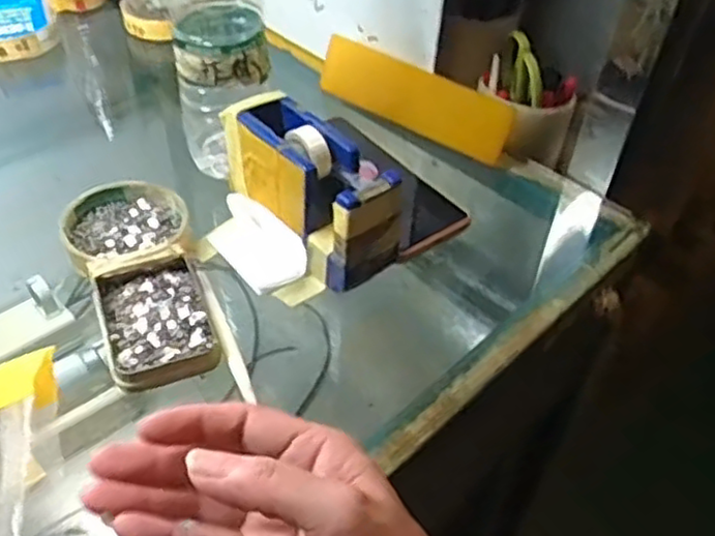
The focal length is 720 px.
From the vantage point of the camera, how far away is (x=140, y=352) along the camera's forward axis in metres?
0.42

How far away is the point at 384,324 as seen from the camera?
0.69 m

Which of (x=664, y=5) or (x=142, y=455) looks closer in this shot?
(x=142, y=455)

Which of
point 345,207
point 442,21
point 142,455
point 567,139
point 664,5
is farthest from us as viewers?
point 567,139

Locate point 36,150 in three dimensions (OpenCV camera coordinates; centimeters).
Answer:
(-37.7, -13.8, 84.5)

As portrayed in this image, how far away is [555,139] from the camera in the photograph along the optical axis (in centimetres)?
64.4

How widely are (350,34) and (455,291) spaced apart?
0.27 m

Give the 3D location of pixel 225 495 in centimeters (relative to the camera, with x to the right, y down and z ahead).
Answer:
(-4.7, 8.0, 25.3)

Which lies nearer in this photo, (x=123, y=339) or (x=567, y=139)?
(x=123, y=339)

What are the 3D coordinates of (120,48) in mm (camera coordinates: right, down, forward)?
(-278, -258, 842)

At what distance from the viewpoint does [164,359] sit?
416mm

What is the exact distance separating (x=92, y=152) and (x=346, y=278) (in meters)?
0.55

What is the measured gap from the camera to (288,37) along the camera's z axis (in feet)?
2.37

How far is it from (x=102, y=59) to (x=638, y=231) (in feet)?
2.02

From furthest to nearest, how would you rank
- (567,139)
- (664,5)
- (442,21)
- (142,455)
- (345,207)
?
(567,139)
(442,21)
(664,5)
(345,207)
(142,455)

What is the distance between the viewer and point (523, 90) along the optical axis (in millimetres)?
622

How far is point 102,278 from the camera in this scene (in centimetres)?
45.4

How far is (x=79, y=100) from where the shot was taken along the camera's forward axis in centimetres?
85.2

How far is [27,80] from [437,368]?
0.51m

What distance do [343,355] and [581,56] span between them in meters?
0.34

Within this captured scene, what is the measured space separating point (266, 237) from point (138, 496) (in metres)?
0.25

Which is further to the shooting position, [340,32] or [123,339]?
[340,32]

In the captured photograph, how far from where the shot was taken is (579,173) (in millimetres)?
587
